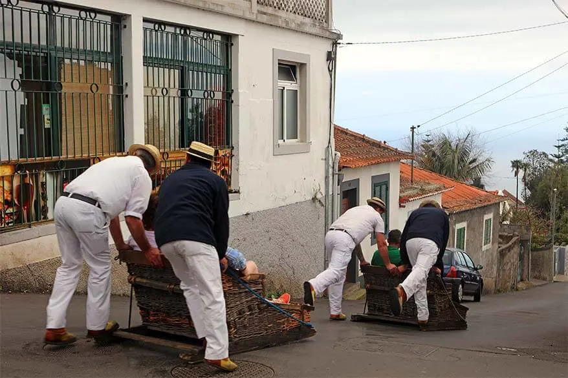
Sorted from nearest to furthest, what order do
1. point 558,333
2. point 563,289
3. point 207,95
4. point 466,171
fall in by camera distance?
point 558,333, point 207,95, point 563,289, point 466,171

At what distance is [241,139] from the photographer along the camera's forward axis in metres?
14.2

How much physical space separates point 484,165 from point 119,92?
42.8 metres

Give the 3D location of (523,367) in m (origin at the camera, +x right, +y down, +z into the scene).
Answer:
(2.23, 1.66, 7.09)

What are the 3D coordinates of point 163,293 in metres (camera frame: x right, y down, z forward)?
(-1.07, 0.93, 6.75)

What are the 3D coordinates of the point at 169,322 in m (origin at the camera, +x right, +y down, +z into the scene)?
(-1.02, 1.19, 6.79)

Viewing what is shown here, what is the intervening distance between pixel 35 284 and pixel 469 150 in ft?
146

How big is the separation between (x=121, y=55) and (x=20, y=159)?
2471 mm

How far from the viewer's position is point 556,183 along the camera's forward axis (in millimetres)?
63562

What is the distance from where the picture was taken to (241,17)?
1392 cm

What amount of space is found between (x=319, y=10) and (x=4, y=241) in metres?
9.96

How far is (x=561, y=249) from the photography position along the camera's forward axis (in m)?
49.5

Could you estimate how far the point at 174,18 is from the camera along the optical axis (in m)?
12.2

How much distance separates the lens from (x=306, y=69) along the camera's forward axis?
16469 mm

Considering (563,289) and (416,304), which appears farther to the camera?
(563,289)

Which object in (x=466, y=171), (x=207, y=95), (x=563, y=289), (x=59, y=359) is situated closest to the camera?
(x=59, y=359)

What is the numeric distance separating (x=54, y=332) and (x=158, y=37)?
6721mm

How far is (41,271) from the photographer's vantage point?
386 inches

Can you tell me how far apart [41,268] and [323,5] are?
981 centimetres

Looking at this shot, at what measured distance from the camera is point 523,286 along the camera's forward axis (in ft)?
117

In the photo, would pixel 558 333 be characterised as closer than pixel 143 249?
No

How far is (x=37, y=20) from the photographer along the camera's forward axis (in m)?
9.89

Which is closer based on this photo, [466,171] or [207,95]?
[207,95]
